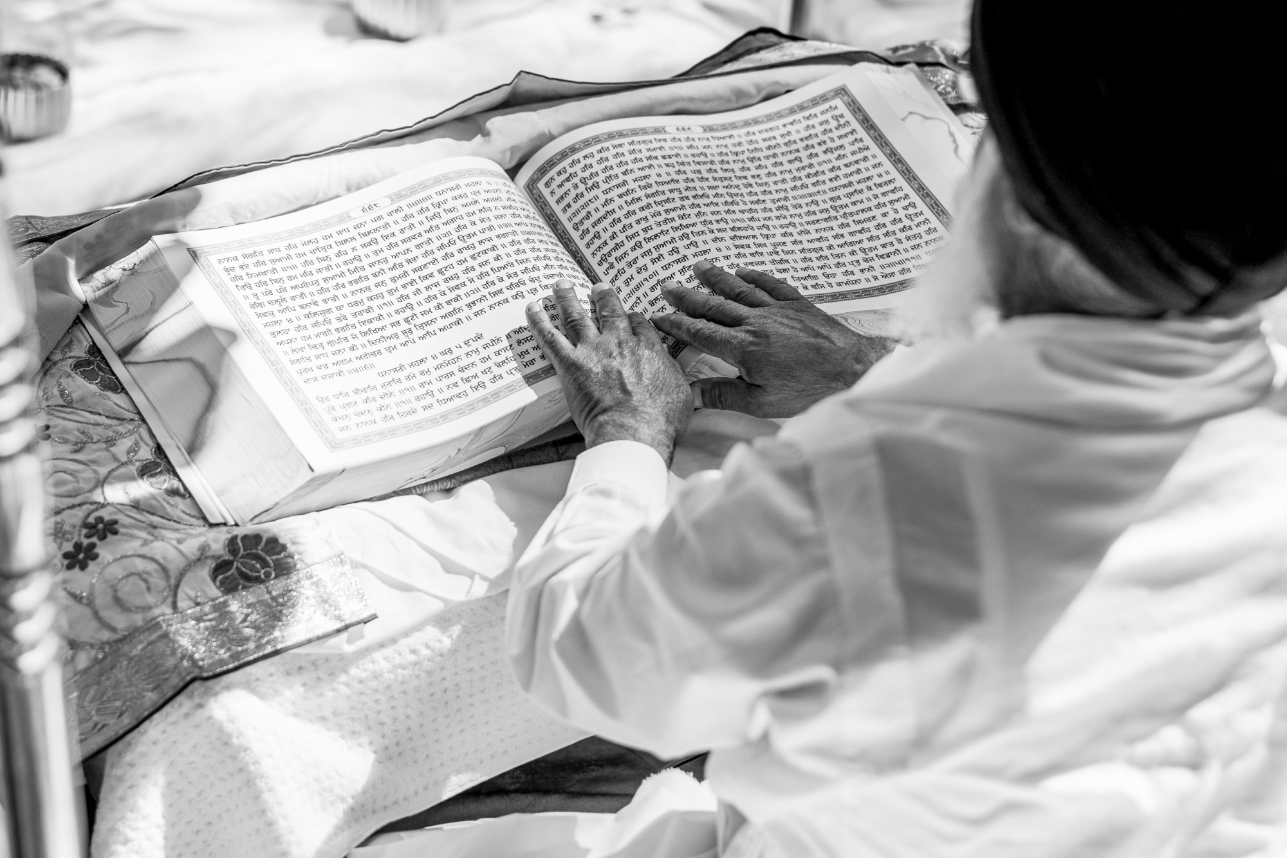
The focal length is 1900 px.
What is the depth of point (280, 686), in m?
1.263
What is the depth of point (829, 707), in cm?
102.5
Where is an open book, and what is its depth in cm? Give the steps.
Pixel: (466, 259)
Opposite edges: (138, 401), (968, 137)
Apparent size = √((968 − 138)² + (401 − 137)²) = 871 px
Physical size ≈ 65.0 cm
Depth = focal length × physical size / apparent size = 1900 × 65.0 / 871 = 141.8 cm
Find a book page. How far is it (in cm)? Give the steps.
Pixel: (764, 190)
Opposite edges: (540, 209), (961, 174)
Apparent size = √((961 − 540)² + (209 − 174)²) = 422 px
Physical size ≈ 35.6 cm
Depth = focal length × physical size / apparent size = 1900 × 35.6 / 422 = 160.3 cm
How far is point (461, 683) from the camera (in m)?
1.326
